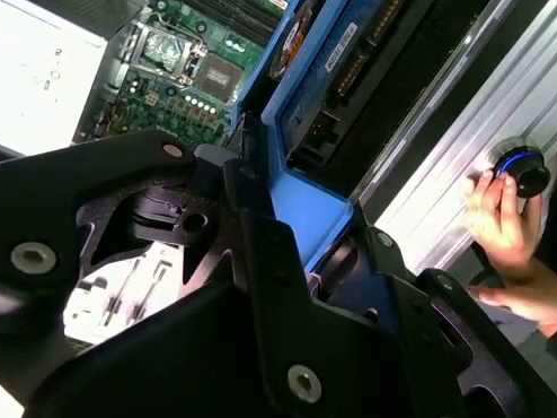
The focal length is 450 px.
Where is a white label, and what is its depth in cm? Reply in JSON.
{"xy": [351, 31], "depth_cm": 12.8}
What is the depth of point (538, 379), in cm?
9.9
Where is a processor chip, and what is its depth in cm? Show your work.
Location: (218, 78)
Edges: (201, 69), (235, 86)
Apparent size = √((235 − 201)² + (86 − 69)²) = 38 px
Actual size ≈ 4.0 cm
Distance = focal length × actual size / apparent size = 450 × 4.0 / 38 = 47.4 cm
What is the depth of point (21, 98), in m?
0.33
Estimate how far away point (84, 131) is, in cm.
40.5
